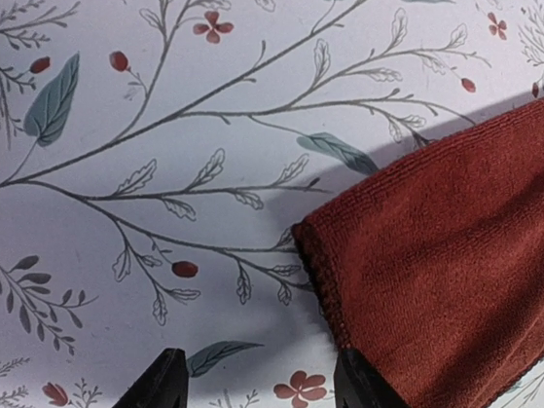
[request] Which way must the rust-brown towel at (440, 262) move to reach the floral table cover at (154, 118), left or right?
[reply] left
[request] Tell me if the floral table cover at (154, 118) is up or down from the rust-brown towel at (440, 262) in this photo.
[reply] up
